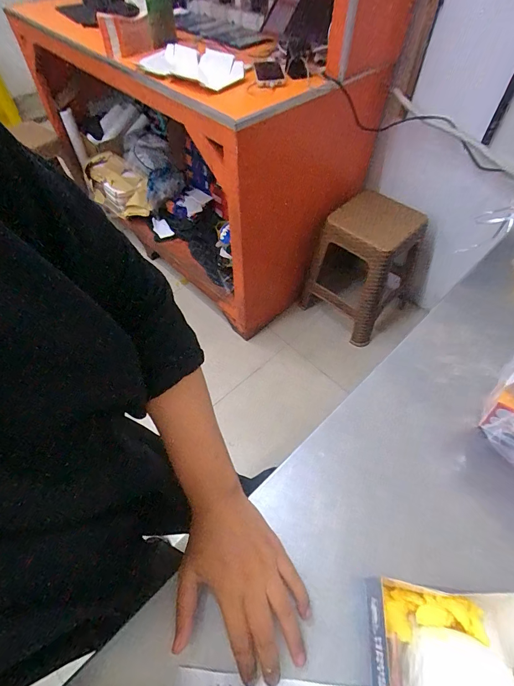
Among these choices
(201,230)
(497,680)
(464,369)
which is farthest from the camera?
(201,230)

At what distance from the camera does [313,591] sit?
1.063ft

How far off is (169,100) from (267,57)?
41.6 centimetres

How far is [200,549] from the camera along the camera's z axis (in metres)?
0.312

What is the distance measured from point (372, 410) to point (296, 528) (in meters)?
0.164

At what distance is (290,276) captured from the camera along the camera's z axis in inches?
67.12

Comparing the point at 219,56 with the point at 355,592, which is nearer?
the point at 355,592

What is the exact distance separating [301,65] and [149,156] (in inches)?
41.37

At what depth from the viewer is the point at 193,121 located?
941 mm

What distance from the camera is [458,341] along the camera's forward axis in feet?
1.588

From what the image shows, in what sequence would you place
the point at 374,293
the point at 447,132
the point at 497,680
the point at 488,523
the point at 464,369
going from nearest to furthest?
the point at 497,680 → the point at 488,523 → the point at 464,369 → the point at 447,132 → the point at 374,293

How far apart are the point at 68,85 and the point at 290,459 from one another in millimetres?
2539

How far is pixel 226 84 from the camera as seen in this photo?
1012 millimetres

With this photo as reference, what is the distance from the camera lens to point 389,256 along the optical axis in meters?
1.246

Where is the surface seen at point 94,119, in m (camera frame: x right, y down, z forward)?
(-0.951, -1.311, 2.049)

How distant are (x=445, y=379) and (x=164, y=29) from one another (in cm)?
133.4

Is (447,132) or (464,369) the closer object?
(464,369)

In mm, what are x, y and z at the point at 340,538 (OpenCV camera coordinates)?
(84, 196, 351)

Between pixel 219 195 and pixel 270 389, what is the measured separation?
103.1 centimetres

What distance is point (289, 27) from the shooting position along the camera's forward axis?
960 millimetres

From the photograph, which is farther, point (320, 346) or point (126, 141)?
point (126, 141)

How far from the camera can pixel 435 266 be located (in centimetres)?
142.3

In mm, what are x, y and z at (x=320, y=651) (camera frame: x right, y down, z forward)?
(54, 263, 297)
